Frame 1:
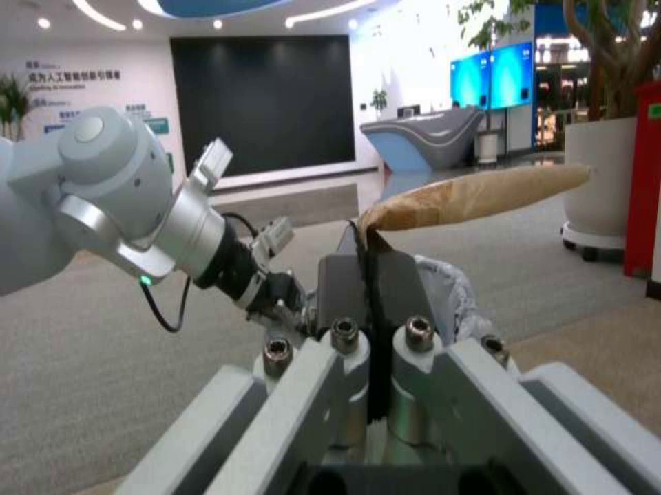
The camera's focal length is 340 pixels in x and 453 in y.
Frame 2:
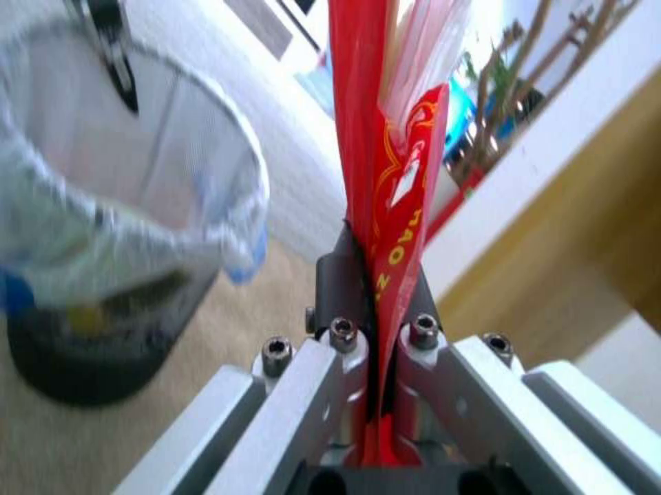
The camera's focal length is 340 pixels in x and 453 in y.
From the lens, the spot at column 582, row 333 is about fifty-five centimetres away.
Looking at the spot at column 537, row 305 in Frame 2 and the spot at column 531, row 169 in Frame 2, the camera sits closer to the spot at column 537, row 305 in Frame 2.
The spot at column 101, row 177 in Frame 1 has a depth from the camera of twenty-seven centimetres.
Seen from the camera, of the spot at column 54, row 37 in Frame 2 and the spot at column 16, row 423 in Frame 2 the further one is the spot at column 16, row 423 in Frame 2.
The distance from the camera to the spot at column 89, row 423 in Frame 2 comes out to forty-three centimetres.
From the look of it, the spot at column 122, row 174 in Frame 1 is twenty-eight centimetres from the camera.
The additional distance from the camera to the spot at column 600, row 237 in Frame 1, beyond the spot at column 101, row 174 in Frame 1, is one hundred thirty-four centimetres.
